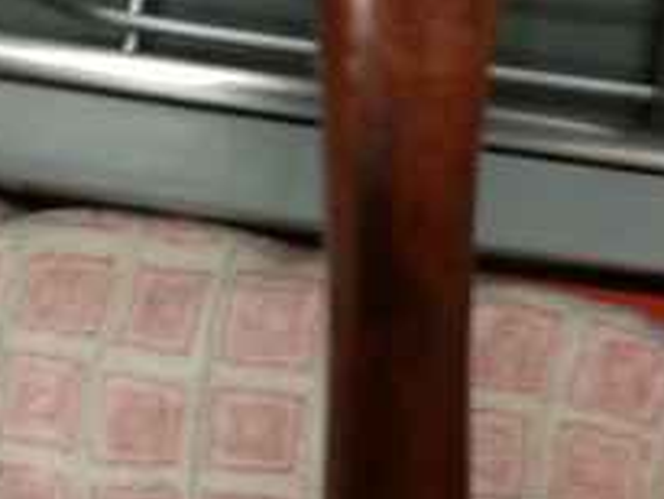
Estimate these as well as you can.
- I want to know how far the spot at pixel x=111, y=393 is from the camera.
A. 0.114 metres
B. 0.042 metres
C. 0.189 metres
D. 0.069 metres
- C
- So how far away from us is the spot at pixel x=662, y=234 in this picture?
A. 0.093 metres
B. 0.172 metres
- B
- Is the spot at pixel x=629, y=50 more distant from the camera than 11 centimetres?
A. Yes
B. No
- A
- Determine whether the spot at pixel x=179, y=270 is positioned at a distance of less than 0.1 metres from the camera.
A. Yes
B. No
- B
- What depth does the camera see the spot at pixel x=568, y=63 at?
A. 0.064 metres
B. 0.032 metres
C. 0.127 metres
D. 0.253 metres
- D
